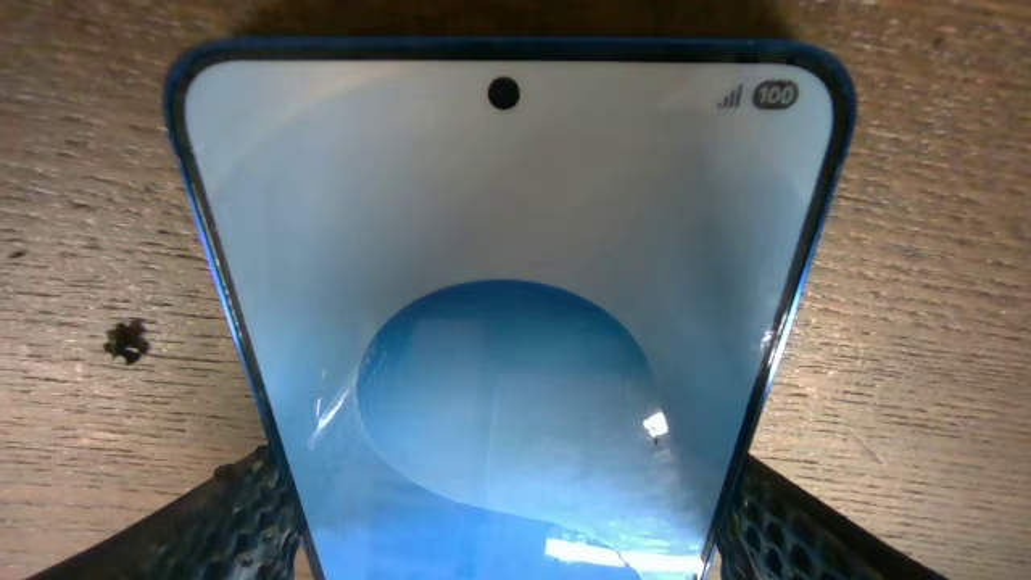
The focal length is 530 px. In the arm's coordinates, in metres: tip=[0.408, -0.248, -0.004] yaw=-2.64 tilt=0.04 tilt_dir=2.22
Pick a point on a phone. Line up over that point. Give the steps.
Phone: pixel (509, 216)
Going straight down, the gripper lands at: (511, 476)
Gap right in the picture ≈ 0.000 m
Gap up in the picture ≈ 0.052 m
Picture right, in the arm's axes = (cos(yaw), sin(yaw)) = (cos(-2.64), sin(-2.64)) = (-0.877, -0.481)
Picture up, in the arm's axes = (-sin(yaw), cos(yaw)) = (0.481, -0.877)
Move = gap right · picture right + gap up · picture up = 0.000 · (-0.877, -0.481) + 0.052 · (0.481, -0.877) = (0.025, -0.046) m
Goal = tip + move = (0.408, -0.248) + (0.025, -0.046) = (0.433, -0.294) m
Length of the move = √(0.025² + (-0.046)²) = 0.052 m
Lined up before the move (within 0.02 m)? 0.052 ≥ 0.02, so no
